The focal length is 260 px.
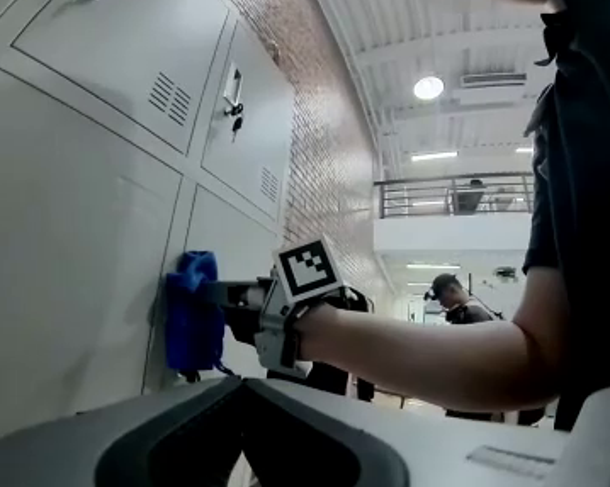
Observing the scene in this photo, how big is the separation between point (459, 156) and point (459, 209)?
3.999ft

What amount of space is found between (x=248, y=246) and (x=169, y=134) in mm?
245

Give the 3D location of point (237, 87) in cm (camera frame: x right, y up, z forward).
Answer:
(-12.5, 32.2, 46.7)

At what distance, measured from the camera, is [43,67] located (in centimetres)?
14.4

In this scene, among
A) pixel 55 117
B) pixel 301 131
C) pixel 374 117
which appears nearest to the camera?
pixel 55 117

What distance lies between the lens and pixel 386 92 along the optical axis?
4.666 m

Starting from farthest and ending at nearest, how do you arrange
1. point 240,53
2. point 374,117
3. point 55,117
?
1. point 374,117
2. point 240,53
3. point 55,117

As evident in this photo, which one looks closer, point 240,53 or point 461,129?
point 240,53

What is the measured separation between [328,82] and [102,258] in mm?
3422

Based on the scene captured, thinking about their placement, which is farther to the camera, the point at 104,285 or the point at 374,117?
the point at 374,117

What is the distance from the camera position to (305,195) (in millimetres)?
2010

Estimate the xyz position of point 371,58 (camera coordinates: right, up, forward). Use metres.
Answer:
(1.317, 3.287, 4.165)

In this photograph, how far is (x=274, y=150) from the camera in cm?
61.7

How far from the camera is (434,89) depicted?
4.432 metres

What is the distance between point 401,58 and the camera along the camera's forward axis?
4.096 meters

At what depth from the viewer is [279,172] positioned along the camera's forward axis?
0.634 meters

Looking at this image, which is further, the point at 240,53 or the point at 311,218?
the point at 311,218

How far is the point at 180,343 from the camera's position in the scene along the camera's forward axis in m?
0.289

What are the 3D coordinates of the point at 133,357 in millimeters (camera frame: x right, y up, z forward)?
(-197, -137, 241)

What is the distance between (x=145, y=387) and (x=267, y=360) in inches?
6.36

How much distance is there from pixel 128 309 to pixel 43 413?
0.145 metres

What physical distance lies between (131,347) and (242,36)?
2.187 feet

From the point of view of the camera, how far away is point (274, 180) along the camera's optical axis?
602 mm
